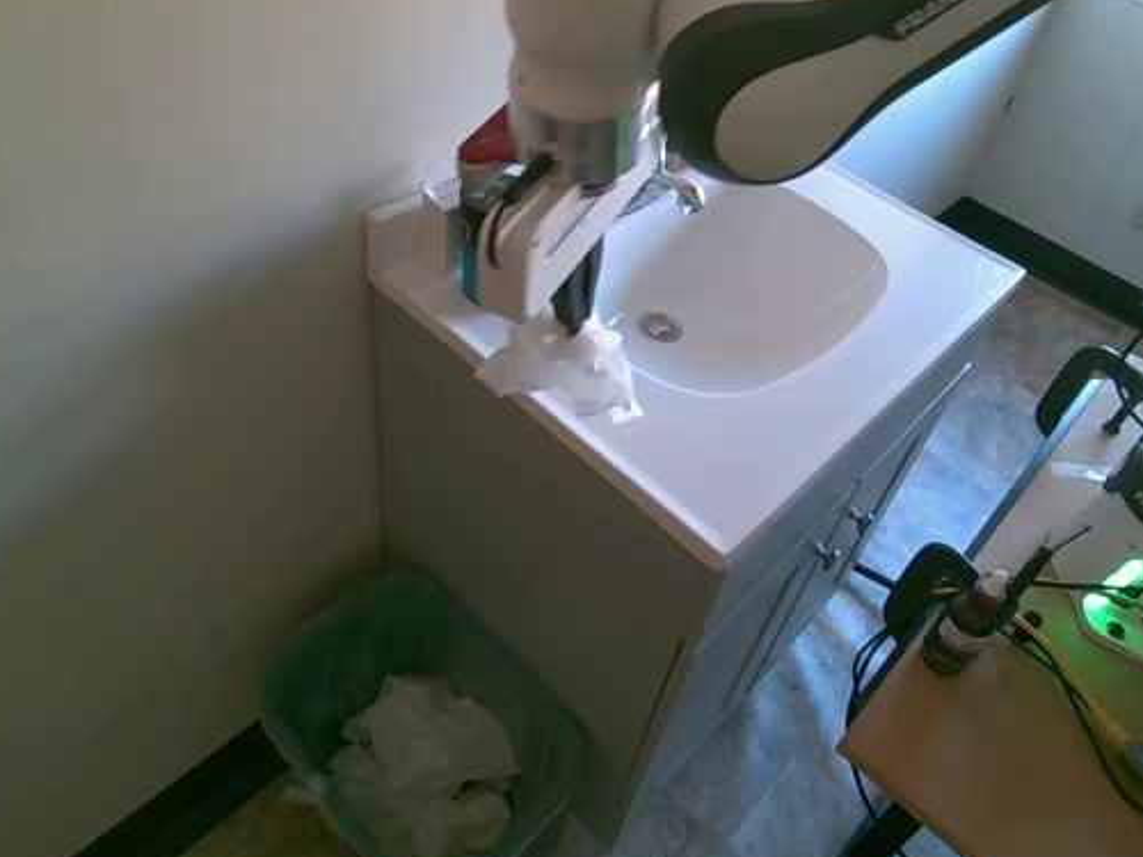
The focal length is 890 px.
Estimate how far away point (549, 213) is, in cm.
54.6
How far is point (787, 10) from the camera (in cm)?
41.7
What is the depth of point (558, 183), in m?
0.560
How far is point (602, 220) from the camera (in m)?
0.629
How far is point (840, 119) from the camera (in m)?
0.435
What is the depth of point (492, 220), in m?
0.521
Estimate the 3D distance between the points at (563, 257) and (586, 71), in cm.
13.4
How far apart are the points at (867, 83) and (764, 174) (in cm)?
6.4
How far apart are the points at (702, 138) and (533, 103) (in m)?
0.129
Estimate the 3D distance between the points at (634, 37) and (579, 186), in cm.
10.8
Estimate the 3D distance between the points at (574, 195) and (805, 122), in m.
0.180
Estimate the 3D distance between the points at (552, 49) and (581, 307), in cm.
23.9
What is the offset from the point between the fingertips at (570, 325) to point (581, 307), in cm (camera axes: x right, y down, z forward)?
1.0, -1.4, -2.8
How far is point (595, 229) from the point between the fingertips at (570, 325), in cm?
11.3
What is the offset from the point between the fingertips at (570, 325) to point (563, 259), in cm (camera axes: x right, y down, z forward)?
-0.1, -4.2, -12.0
